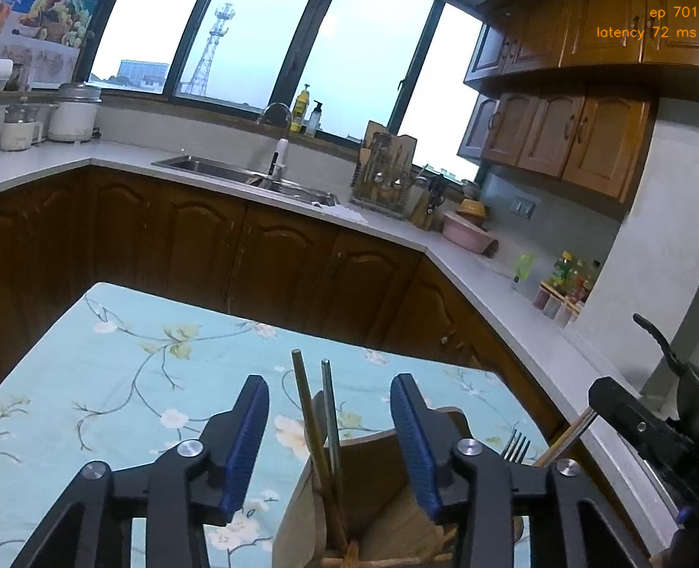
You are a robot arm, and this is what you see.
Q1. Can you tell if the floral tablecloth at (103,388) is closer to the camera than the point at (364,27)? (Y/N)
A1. Y

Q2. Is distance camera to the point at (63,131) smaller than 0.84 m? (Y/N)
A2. N

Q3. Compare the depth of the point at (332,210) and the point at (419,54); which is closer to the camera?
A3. point at (332,210)

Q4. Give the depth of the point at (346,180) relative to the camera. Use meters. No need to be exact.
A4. 2.1

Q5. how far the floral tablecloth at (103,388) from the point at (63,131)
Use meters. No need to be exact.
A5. 1.8

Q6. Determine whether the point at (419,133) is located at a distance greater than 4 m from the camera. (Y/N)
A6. N

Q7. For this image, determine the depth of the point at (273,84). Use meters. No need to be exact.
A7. 2.0

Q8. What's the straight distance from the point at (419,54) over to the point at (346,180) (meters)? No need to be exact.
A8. 1.1

